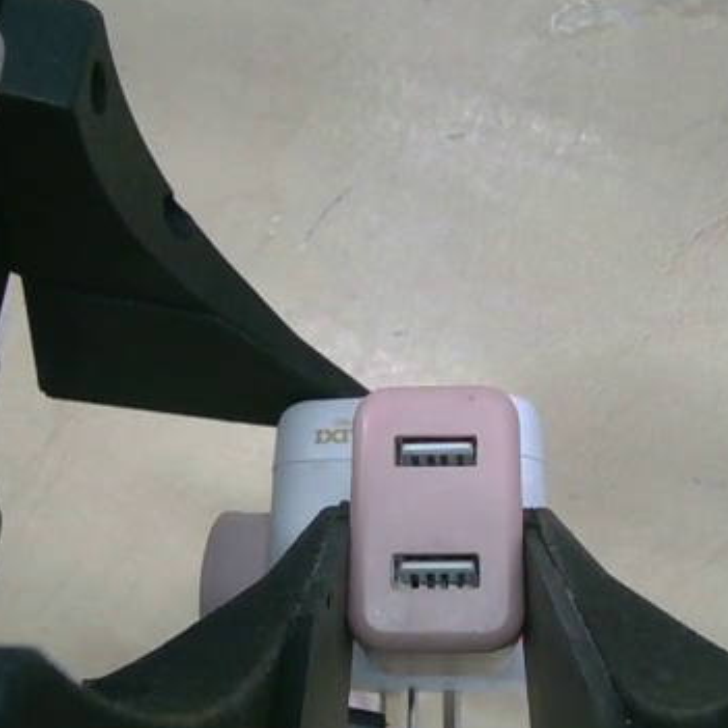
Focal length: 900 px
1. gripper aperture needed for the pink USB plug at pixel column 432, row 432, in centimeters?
2.5
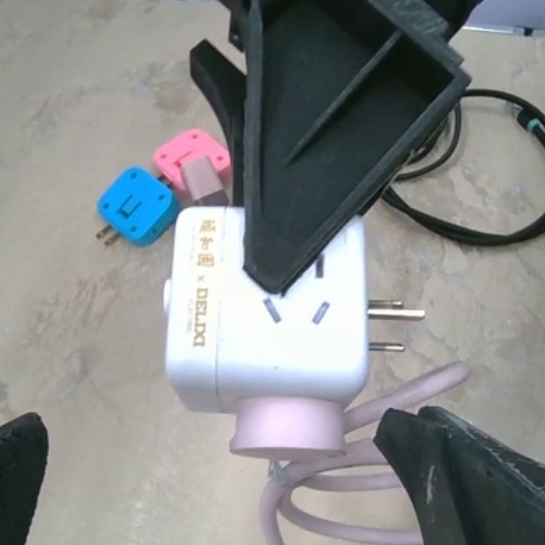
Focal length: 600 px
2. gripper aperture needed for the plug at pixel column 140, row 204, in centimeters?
7.1
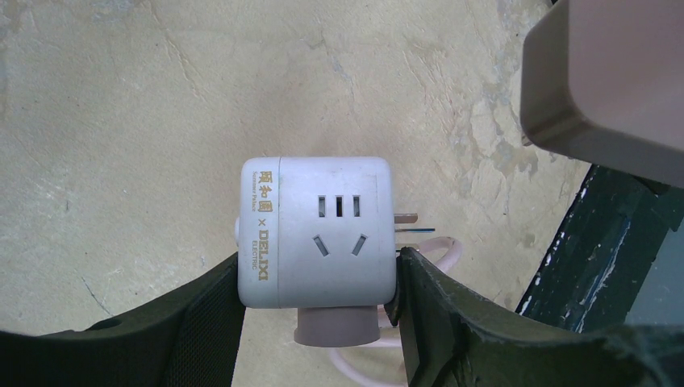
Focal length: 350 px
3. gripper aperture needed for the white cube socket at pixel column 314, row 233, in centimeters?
5.6
